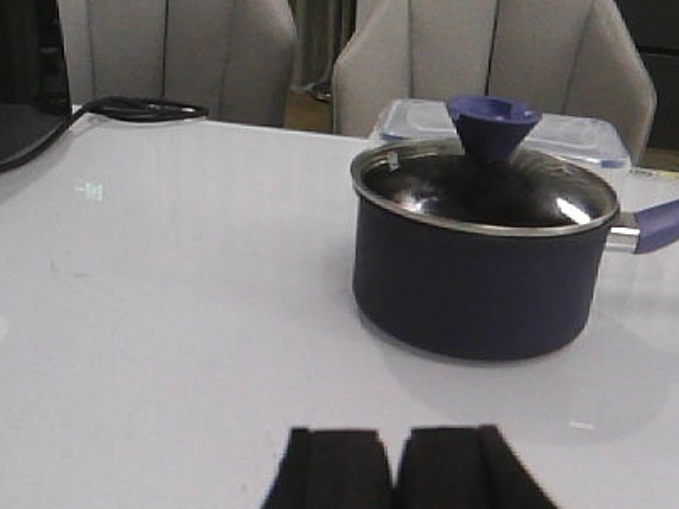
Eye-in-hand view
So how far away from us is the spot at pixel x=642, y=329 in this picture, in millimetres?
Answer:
557 mm.
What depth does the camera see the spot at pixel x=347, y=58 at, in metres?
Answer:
1.247 m.
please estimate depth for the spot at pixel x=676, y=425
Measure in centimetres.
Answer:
45.7 cm.
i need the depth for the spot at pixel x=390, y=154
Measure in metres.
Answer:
0.544 m.
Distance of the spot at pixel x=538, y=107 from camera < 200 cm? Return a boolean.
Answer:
True
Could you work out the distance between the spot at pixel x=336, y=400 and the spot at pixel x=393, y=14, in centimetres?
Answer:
93.9 cm.
